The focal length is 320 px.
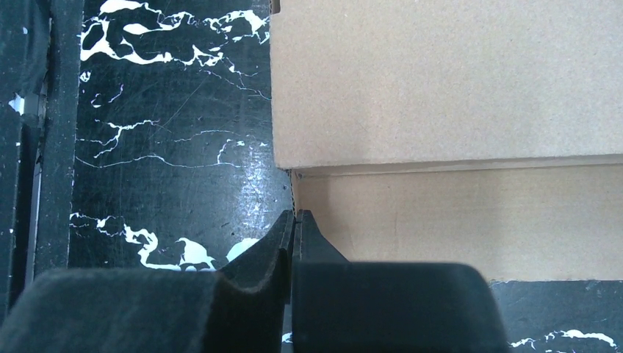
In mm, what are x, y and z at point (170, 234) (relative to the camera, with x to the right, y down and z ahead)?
(-83, 32, 186)

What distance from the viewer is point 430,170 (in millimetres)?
170

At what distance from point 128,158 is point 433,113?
171 millimetres

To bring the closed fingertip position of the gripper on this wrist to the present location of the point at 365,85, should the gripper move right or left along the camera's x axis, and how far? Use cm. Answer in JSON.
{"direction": "right", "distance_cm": 2.8}

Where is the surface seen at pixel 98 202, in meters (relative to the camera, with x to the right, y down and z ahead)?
(-0.128, 0.014, 0.190)

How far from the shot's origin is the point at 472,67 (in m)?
0.118

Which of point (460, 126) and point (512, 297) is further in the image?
point (512, 297)

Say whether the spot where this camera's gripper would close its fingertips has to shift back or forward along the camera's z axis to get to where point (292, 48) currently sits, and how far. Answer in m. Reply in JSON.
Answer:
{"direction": "back", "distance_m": 0.027}

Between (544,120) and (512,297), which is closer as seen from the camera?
(544,120)

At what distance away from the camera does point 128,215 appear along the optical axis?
0.188 metres

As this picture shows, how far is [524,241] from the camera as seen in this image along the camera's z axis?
169 millimetres

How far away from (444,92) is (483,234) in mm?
91

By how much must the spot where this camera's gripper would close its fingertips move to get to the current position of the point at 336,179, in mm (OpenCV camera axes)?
(21, -18, 24)

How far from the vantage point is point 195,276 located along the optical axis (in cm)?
3.3

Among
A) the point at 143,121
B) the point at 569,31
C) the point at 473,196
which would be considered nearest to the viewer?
the point at 569,31

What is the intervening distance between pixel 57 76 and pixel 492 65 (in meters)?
0.242

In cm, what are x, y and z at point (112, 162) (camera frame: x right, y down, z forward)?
(-12.1, -1.0, 19.0)

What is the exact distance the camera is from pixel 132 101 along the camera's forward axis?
19.1 centimetres

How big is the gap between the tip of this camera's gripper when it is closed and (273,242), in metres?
0.049

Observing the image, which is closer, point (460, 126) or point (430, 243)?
point (460, 126)

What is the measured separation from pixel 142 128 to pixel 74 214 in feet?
0.218

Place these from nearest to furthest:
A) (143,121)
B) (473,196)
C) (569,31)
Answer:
(569,31), (473,196), (143,121)

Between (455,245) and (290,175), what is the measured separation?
97 mm

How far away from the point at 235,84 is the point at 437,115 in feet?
0.389

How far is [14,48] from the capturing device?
0.657 ft

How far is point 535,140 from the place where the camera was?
0.119 metres

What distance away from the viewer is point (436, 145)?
0.391ft
